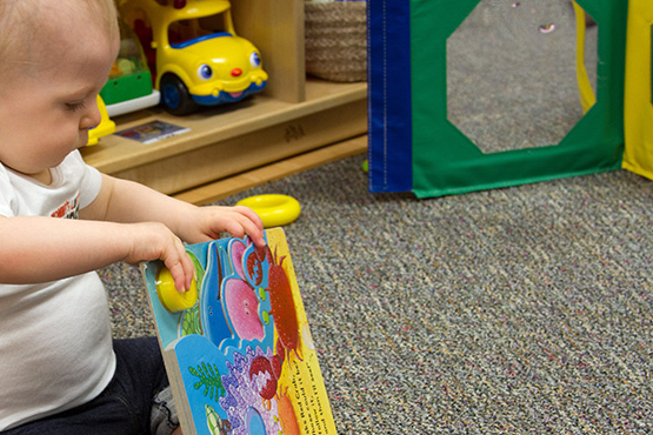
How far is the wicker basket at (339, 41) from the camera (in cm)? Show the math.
Endpoints: (335, 1), (335, 82)
True span ≈ 14.4 cm
Apparent span = 82 - 1 = 81 px
Focal length ≈ 920 px
Depth = focal length * true span / apparent span = 920 * 14.4 / 81 = 163.6 cm
